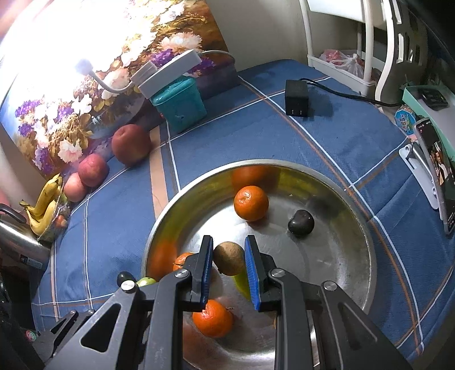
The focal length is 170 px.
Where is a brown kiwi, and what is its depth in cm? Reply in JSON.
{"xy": [229, 258], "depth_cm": 11.9}
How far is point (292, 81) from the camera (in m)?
0.238
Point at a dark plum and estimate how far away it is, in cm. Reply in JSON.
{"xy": [301, 223], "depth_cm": 15.6}
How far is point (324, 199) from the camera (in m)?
0.159
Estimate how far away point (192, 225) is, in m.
0.205
